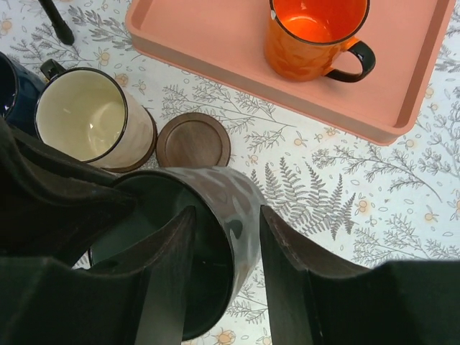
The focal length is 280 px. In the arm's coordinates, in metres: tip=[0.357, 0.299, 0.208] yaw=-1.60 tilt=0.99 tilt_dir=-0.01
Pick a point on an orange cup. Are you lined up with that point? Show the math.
Orange cup: at (309, 32)
Spot straight below the gripper: (227, 211)
Offset right in the picture ≈ 0.086 m
Offset up in the picture ≈ 0.203 m
Picture right, in the arm's axes = (cos(yaw), sin(yaw)) = (cos(-1.60), sin(-1.60)) = (-0.029, -1.000)
Picture up, in the arm's axes = (-sin(yaw), cos(yaw)) = (1.000, -0.029)
Move = offset right × picture right + offset up × picture up = 0.086 × (-0.029, -1.000) + 0.203 × (1.000, -0.029) = (0.201, -0.092) m
New position = tip + move = (0.357, 0.299) + (0.201, -0.092) = (0.558, 0.207) m
Distance to move = √(0.201² + (-0.092)²) = 0.221 m
Lined up (within 0.02 m)? 0.221 ≥ 0.02, so no
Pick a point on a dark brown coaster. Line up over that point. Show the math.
Dark brown coaster: at (194, 139)
Spot straight below the gripper: (227, 211)
Offset right in the picture ≈ -0.048 m
Offset up in the picture ≈ 0.084 m
Picture right, in the arm's axes = (cos(yaw), sin(yaw)) = (cos(-1.60), sin(-1.60)) = (-0.029, -1.000)
Picture up, in the arm's axes = (-sin(yaw), cos(yaw)) = (1.000, -0.029)
Move = offset right × picture right + offset up × picture up = -0.048 × (-0.029, -1.000) + 0.084 × (1.000, -0.029) = (0.085, 0.046) m
New position = tip + move = (0.357, 0.299) + (0.085, 0.046) = (0.442, 0.345) m
Distance to move = √(0.085² + 0.046²) = 0.097 m
Lined up to begin with (within 0.02 m)? 0.097 ≥ 0.02, so no
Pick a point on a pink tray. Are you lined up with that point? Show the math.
Pink tray: at (211, 39)
Spot straight below the gripper: (227, 211)
Offset right in the picture ≈ -0.028 m
Offset up in the picture ≈ 0.204 m
Picture right, in the arm's axes = (cos(yaw), sin(yaw)) = (cos(-1.60), sin(-1.60)) = (-0.029, -1.000)
Picture up, in the arm's axes = (-sin(yaw), cos(yaw)) = (1.000, -0.029)
Move = offset right × picture right + offset up × picture up = -0.028 × (-0.029, -1.000) + 0.204 × (1.000, -0.029) = (0.205, 0.022) m
New position = tip + move = (0.357, 0.299) + (0.205, 0.022) = (0.562, 0.321) m
Distance to move = √(0.205² + 0.022²) = 0.206 m
Lined up (within 0.02 m)? 0.206 ≥ 0.02, so no
